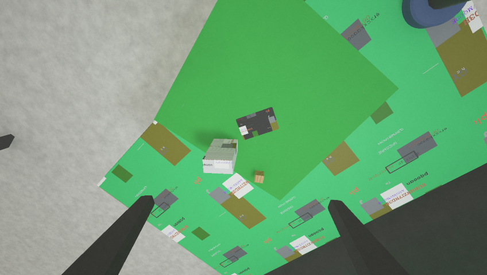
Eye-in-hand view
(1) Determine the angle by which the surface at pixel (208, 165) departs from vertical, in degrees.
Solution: roughly 90°
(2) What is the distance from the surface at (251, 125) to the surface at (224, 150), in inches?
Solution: roughly 4 in
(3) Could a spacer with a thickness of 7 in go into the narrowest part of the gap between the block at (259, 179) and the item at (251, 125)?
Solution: no
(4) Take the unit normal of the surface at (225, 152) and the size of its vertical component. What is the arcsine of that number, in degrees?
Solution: roughly 0°
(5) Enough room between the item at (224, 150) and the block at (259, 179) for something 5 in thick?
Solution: no
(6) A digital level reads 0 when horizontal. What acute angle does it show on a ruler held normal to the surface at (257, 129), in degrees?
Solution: roughly 90°
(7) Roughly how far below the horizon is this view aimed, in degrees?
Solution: roughly 68°
